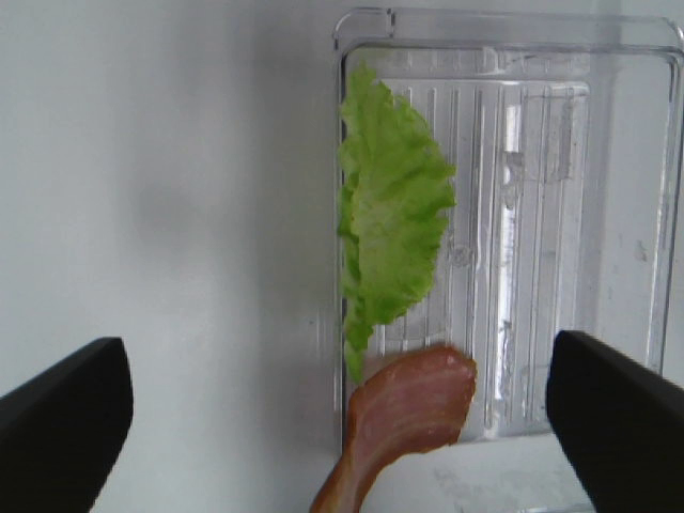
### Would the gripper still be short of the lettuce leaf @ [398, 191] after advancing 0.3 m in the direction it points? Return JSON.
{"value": false}

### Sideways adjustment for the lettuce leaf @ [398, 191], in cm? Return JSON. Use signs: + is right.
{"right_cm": 2.7}

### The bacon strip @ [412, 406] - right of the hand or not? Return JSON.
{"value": true}

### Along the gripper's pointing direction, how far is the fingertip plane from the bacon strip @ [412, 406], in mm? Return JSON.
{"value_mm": 100}

